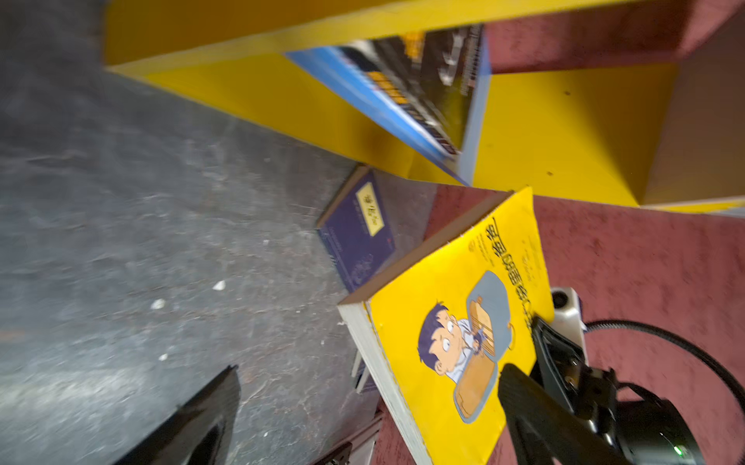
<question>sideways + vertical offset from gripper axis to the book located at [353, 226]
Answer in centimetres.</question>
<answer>The sideways and vertical offset from the gripper's axis to the book located at [353, 226] is 2.1 centimetres to the left and 9.2 centimetres down.</answer>
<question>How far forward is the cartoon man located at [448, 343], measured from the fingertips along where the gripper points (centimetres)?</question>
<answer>Approximately 6.5 centimetres.</answer>
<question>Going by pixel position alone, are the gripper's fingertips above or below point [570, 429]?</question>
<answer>In the image, the gripper's fingertips are above point [570, 429].</answer>
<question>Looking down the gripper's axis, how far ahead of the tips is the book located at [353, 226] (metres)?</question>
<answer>Approx. 0.310 metres.</answer>
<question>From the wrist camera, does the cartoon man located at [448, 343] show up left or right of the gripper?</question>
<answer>right</answer>
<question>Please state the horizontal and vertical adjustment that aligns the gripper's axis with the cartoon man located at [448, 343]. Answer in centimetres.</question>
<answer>Move 5.5 centimetres to the right and 5.5 centimetres down.</answer>
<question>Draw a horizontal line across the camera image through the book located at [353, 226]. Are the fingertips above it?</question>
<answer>No.</answer>
